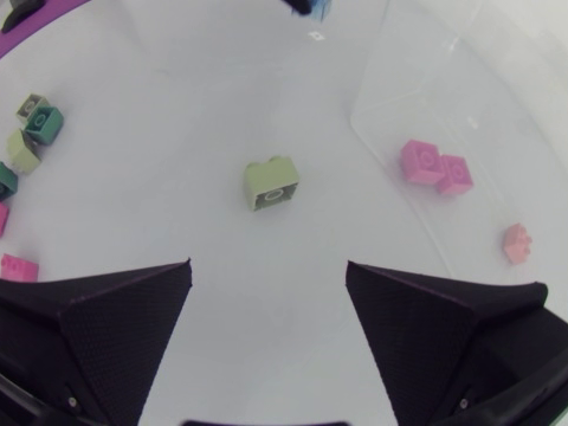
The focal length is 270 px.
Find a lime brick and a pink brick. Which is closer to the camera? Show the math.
Lime brick: pixel (272, 182), depth ≈ 16.6 cm
Pink brick: pixel (436, 167), depth ≈ 20.5 cm
Comparison: 16.6 < 20.5
Answer: lime brick
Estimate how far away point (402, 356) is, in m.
0.06
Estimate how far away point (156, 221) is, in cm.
17.8
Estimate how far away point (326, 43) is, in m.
0.29
